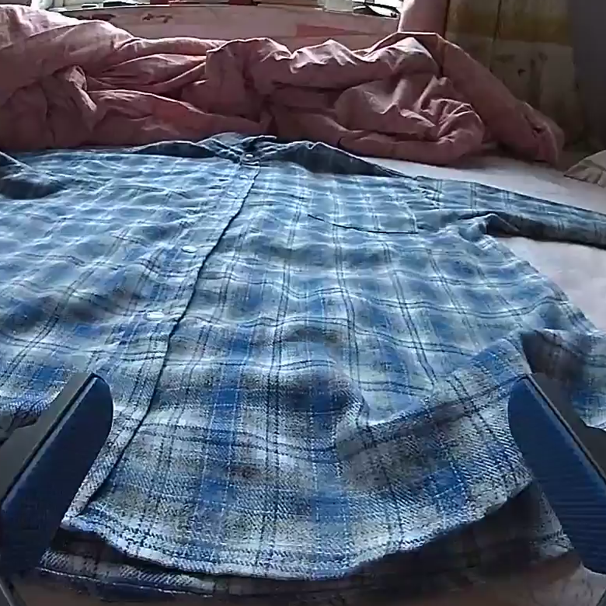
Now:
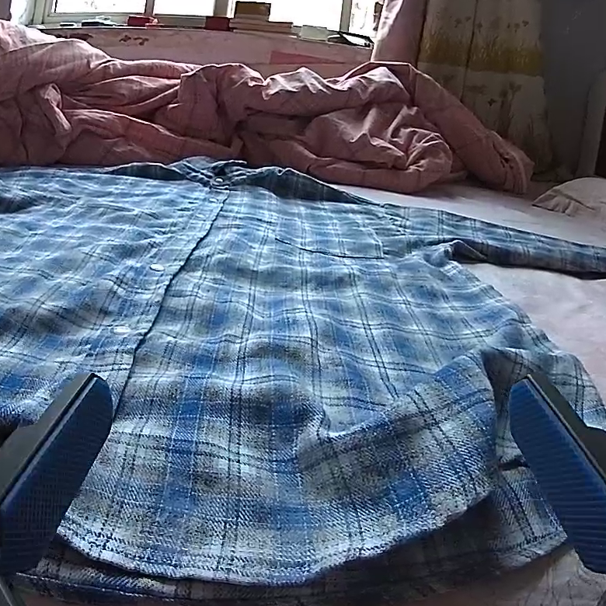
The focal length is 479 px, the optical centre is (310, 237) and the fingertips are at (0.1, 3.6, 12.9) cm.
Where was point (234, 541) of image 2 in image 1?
[273, 535]
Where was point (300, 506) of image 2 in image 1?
[339, 497]
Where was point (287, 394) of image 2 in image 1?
[324, 380]
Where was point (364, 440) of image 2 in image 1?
[404, 428]
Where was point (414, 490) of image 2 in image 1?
[454, 480]
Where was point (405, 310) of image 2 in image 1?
[441, 287]
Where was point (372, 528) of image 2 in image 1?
[411, 520]
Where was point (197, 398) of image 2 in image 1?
[234, 386]
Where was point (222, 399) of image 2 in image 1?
[259, 387]
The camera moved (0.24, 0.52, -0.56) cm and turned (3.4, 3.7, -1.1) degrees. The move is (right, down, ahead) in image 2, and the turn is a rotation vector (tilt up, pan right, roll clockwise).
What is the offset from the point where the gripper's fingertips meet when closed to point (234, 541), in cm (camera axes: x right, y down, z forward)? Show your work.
Same point in image 1: (273, 535)
Lens distortion: too large to triangulate
Depth: about 13.6 cm
Right of the camera: about -2.6 cm
Down from the camera: about 10.3 cm
From the fingertips = (right, down, depth) - fingertips = (-2.6, 10.3, 13.6) - (0.1, 3.6, 12.9) = (-2.7, 6.7, 0.7) cm
Between the fingers? no
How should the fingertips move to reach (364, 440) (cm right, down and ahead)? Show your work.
Same point in image 1: (404, 428)
Lens distortion: large, but it has little effect on this depth
Corrected for the turn = (404, 428) rotated by (-3.4, -3.7, 1.1) degrees = (370, 461)
Disparity in y = 461 - 440 = 21 px
Pixels from centre = 461 - 237 = 224 px
Depth = (focal length * move down - pixels from centre * move ahead) / disparity = (479 * 0.52 - 224 * (-0.56)) / 21 = (249.08 - (-125.44)) / 21 = 374.52 / 21 = 17.8 cm
Right of the camera: about 2.2 cm
Down from the camera: about 8.1 cm
From the fingertips = (right, down, depth) - fingertips = (2.2, 8.1, 17.8) - (0.1, 3.6, 12.9) = (2.1, 4.5, 4.9) cm
Between the fingers? no
